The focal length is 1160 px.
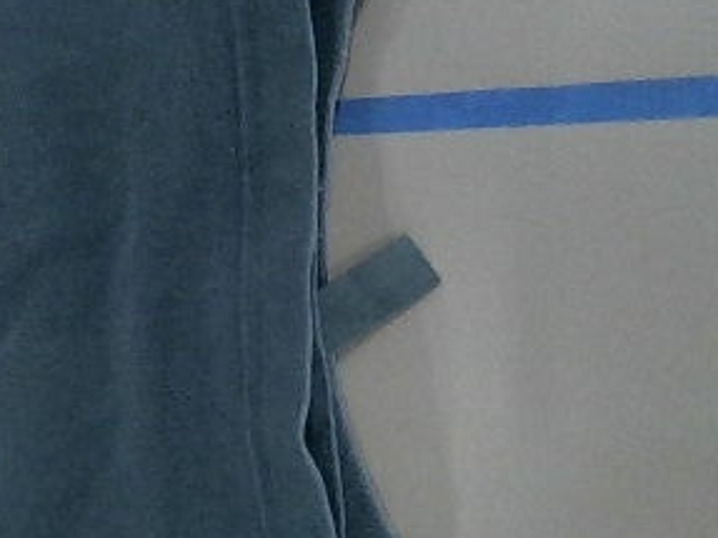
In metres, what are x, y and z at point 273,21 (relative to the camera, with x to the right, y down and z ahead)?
(-0.023, -0.065, 0.307)

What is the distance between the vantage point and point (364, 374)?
30.6 centimetres

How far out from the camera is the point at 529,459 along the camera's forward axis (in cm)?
29.4

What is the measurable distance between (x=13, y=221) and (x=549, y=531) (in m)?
0.17

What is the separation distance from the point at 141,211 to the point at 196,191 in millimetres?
17

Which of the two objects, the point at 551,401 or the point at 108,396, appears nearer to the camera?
the point at 551,401

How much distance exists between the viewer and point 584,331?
0.957 feet

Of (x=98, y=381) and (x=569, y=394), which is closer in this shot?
(x=569, y=394)

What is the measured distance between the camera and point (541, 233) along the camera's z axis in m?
0.29

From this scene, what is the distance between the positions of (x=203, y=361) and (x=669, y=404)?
0.12 m

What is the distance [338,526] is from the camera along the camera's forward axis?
29.5 centimetres

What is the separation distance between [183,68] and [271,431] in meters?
0.10

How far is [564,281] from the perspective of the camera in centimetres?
29.4

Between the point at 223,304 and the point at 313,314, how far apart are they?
0.084 ft

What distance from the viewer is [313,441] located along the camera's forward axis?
0.30 meters

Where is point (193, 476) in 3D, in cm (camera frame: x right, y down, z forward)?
(-4.4, 5.6, 30.6)

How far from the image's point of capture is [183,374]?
1.012 feet

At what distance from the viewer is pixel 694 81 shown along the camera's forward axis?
287 mm

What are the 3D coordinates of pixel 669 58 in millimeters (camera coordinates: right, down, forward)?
(73, -50, 289)

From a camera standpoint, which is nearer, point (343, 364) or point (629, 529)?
point (629, 529)
